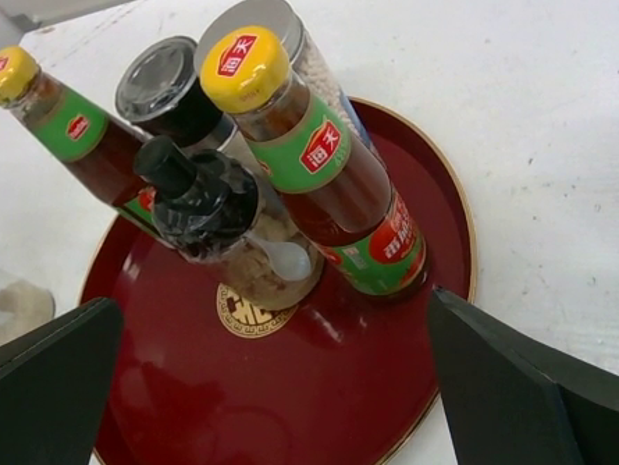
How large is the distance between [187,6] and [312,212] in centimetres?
45.4

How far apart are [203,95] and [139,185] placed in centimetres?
7.8

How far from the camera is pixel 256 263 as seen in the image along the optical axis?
1.037 feet

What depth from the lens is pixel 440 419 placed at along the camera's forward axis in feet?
0.974

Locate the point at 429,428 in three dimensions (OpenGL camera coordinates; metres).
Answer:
(0.065, -0.106, -0.297)

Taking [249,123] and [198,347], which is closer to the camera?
[249,123]

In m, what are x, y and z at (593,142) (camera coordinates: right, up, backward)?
(0.170, 0.054, -0.332)

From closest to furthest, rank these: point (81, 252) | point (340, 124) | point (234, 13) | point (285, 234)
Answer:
point (340, 124), point (234, 13), point (285, 234), point (81, 252)

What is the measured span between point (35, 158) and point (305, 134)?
493 mm

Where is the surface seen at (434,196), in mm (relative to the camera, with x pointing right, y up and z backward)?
(80, 23, -355)

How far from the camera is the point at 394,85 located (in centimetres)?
42.1

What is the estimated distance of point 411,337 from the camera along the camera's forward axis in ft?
1.054

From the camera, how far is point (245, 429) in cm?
33.8

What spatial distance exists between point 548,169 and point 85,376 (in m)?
0.300

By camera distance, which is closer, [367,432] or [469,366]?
[469,366]

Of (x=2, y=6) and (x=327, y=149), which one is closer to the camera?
(x=327, y=149)

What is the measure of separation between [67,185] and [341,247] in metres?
0.386

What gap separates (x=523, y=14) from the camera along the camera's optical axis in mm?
399

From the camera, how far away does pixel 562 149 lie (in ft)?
1.111

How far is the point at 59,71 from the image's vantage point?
67.1cm

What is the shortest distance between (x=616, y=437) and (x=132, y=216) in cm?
35.0

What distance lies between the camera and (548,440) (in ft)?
0.259

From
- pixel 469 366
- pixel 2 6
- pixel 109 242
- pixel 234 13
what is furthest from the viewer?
pixel 2 6
